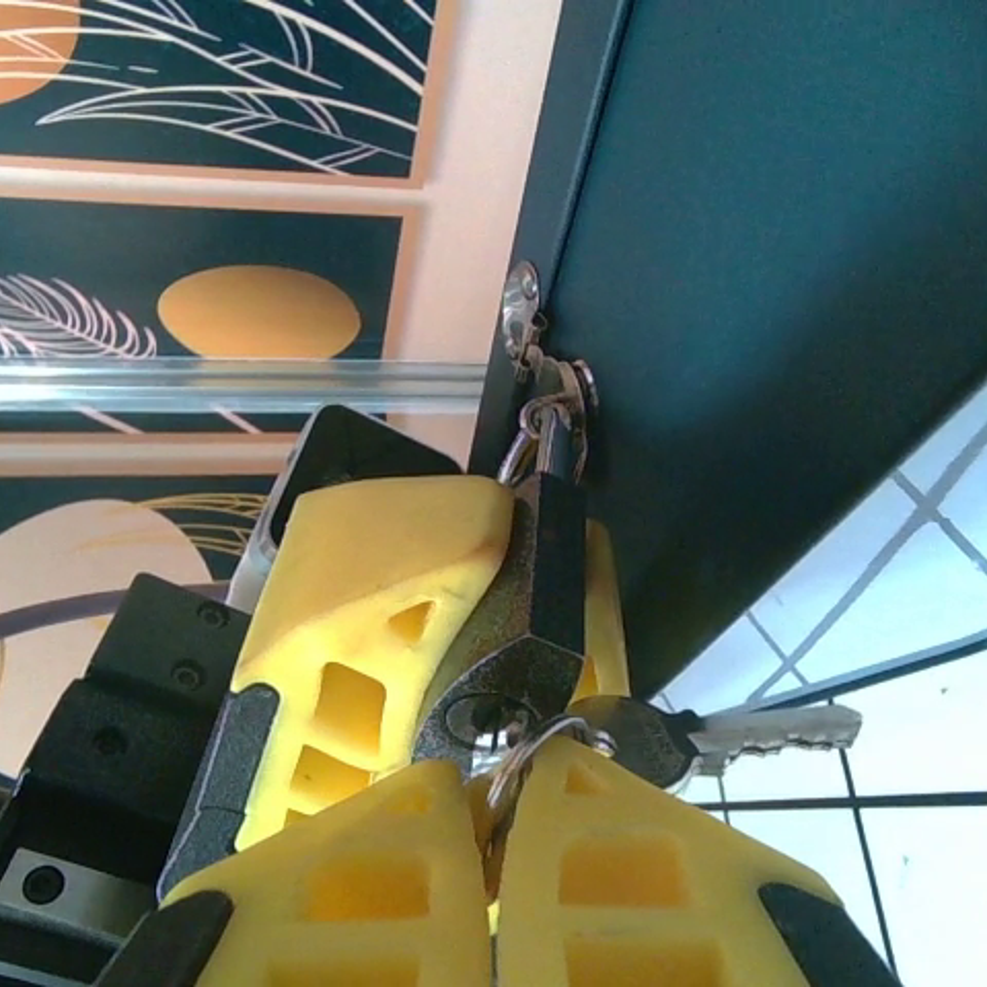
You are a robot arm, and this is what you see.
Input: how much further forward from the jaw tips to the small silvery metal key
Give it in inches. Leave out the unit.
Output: 0.4
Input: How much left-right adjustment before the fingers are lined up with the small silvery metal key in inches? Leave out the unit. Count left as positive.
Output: -0.9
